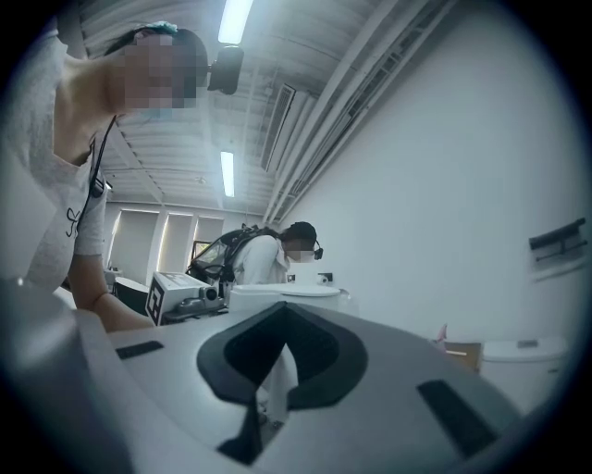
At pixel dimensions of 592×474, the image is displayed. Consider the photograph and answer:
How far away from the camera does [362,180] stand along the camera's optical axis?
1.143 meters

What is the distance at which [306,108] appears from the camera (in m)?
1.060

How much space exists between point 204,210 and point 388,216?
370.8 centimetres

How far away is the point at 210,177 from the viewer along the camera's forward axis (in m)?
2.216

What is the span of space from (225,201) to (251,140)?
1.796m

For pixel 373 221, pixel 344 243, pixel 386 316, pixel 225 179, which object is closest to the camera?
pixel 386 316

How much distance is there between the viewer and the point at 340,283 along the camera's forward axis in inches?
51.53

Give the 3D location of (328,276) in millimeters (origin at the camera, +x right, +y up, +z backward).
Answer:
(358, -440, -1461)

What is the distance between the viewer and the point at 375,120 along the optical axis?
37.40 inches

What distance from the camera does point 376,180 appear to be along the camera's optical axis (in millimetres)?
1000

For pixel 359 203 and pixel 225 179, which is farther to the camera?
pixel 225 179

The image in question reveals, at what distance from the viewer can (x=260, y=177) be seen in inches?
91.94

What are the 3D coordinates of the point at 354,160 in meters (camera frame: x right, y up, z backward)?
(0.583, 0.744, -1.227)

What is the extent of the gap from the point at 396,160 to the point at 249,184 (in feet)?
7.817

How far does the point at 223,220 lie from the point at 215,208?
0.353m

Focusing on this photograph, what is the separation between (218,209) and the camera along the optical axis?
307.9 cm

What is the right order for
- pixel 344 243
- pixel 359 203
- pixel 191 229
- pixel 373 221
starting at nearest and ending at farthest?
pixel 373 221 → pixel 359 203 → pixel 344 243 → pixel 191 229

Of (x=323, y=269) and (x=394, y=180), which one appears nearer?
(x=394, y=180)

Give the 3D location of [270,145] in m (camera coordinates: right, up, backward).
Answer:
(-0.318, 1.132, -1.567)

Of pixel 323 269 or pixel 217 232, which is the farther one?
pixel 217 232

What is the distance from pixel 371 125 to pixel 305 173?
1.122 metres

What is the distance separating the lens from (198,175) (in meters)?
2.125

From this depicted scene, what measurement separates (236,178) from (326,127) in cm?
179.5
